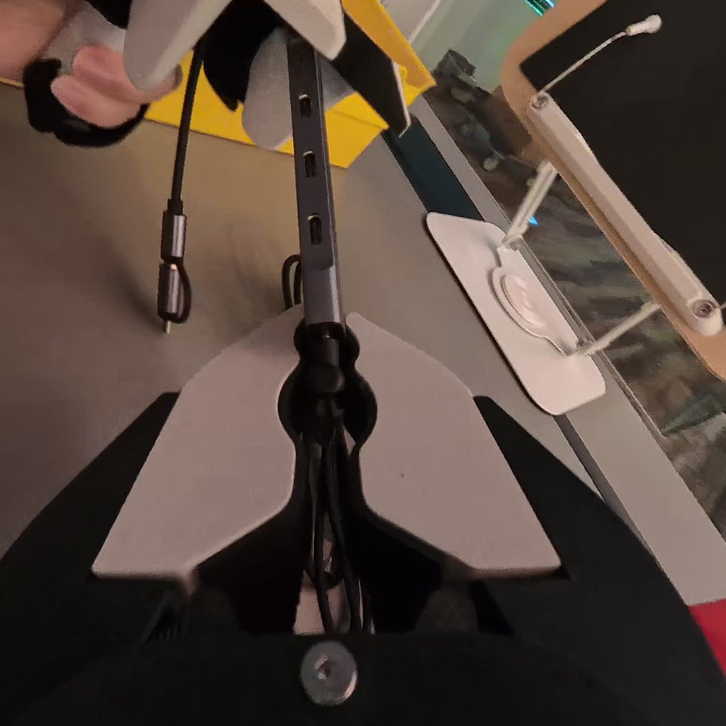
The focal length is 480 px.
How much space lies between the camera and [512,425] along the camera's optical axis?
91mm

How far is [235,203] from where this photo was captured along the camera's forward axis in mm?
308

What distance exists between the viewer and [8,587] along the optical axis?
0.061 metres

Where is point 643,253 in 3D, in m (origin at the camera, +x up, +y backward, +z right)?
(0.075, -0.328, 0.186)

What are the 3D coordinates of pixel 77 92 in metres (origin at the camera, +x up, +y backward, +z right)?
(0.097, -0.159, -0.103)

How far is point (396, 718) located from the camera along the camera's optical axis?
4.9 centimetres

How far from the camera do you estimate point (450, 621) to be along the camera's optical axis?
0.060 meters

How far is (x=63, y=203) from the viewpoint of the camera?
22.7 cm

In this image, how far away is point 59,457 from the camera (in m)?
0.173

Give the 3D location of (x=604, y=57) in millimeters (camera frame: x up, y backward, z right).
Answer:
(230, -358, 179)

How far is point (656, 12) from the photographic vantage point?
34.8 cm

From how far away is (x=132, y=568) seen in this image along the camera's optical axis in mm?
64

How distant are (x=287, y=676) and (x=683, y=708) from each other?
0.140ft
